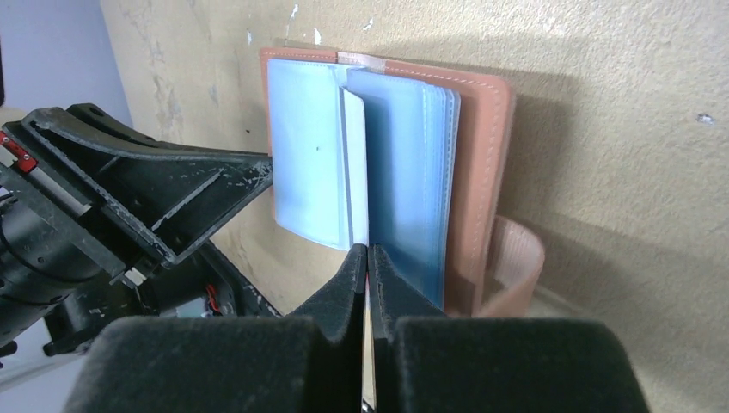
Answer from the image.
The range from the camera to the blue sleeves at pixel 404,172 is 138 mm.
As the crow flies, the blue sleeves at pixel 404,172 to the spot at pixel 424,71 is 36 mm.
The z-distance from the camera to the spot at pixel 669,33 is 86 mm.
A string stretched from the spot at pixel 669,33 to the spot at pixel 367,129 would measure 93 mm.
Straight-line distance, the spot at pixel 83,33 to the spot at pixel 650,42: 661 mm.
In the comparison between the spot at pixel 83,33 and the spot at pixel 650,42, the closer to the camera is the spot at pixel 650,42.
From where the picture was taken, the spot at pixel 424,71 is about 129 mm away.
The depth of the spot at pixel 273,265 is 311 mm.
